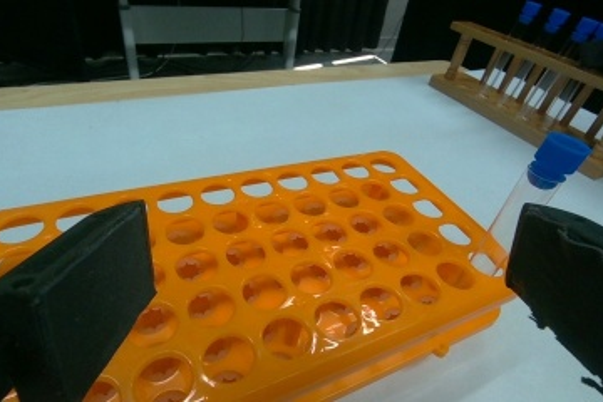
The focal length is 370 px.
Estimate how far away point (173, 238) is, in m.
0.17
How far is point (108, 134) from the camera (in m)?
0.31
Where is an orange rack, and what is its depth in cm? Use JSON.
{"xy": [320, 283], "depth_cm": 16.6}
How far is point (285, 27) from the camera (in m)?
1.78
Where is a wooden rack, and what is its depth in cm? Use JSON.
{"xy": [453, 82], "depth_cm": 49.4}
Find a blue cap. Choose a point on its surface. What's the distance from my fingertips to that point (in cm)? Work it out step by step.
Where the fingertips would meet: at (325, 225), depth ≈ 11.4 cm
Blue cap: at (561, 153), depth ≈ 13.9 cm
Ahead = object depth - fingertip depth = 13.9 - 11.4 = 2.5 cm
Right of the fingertips ≈ 9.3 cm
Down from the fingertips ≈ -2.6 cm
Distance = √(ahead² + right² + down²) = √(2.5² + 9.3² + (-2.6)²) = 10.0 cm
